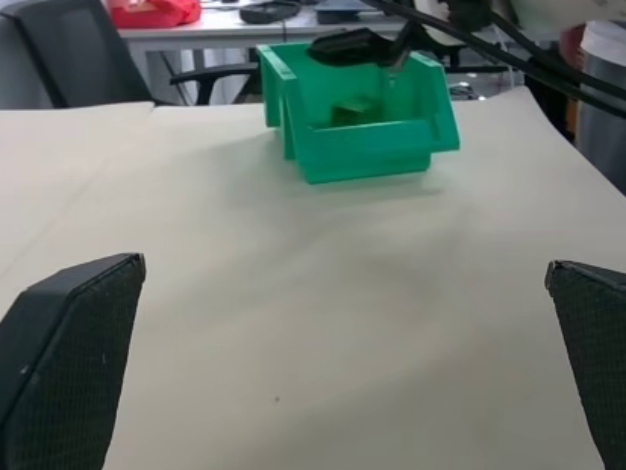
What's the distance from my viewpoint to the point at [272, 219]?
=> 44.1 centimeters
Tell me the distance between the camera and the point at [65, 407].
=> 6.8 centimeters
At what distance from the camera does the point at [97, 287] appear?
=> 8.1 centimeters
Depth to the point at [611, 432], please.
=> 8.2 centimeters
